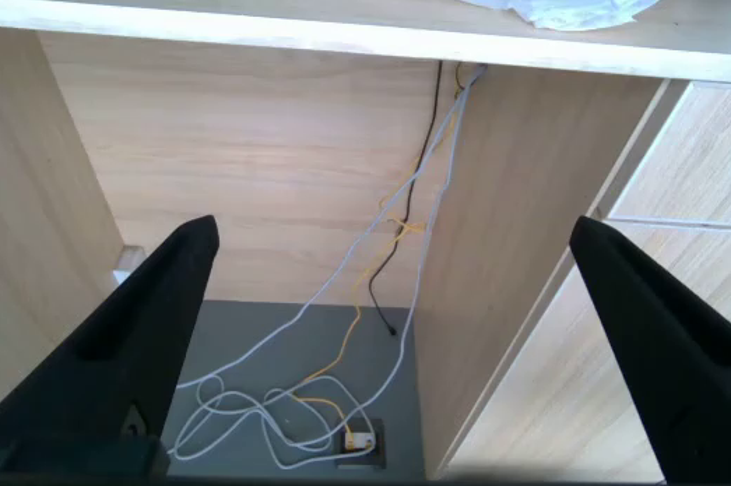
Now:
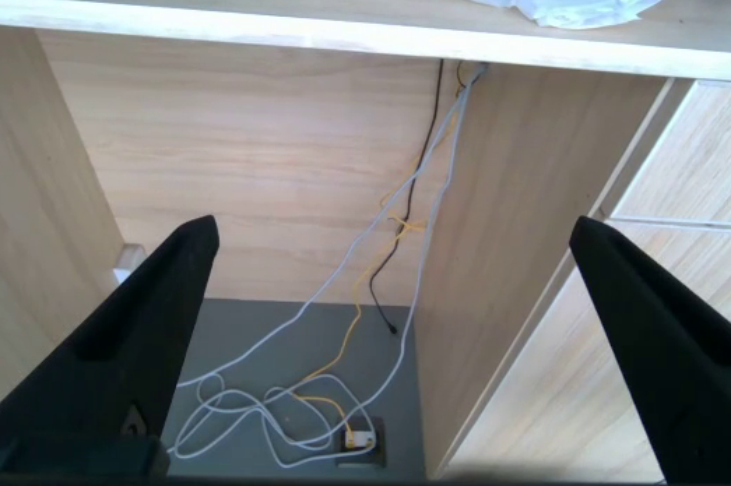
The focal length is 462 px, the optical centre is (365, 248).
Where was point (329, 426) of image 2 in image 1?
[328, 428]
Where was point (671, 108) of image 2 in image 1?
[667, 108]
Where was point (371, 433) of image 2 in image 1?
[370, 435]
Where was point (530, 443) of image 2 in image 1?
[529, 443]
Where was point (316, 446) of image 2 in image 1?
[316, 447]
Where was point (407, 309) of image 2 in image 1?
[406, 310]
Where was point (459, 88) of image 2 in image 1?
[457, 90]
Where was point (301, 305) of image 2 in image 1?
[300, 306]
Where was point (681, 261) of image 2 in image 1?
[678, 261]
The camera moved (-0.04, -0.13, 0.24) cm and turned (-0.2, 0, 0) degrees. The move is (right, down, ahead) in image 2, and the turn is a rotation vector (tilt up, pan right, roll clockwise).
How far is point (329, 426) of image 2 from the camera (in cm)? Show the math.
Same point in image 1: (328, 428)
Lens distortion: small
Without the rotation = (328, 428) rotated by (0.2, 0, 0) degrees = (328, 426)
Disparity in x = 328 − 329 = -1 px, too small to triangulate
Depth by eye ≈ 114.0 cm
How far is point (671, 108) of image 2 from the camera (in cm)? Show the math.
Same point in image 1: (667, 108)
Lens distortion: small
Without the rotation = (667, 108) rotated by (0.2, 0, 0) degrees = (667, 106)
Disparity in x = 667 − 671 = -4 px, too small to triangulate
Depth by eye ≈ 34.0 cm
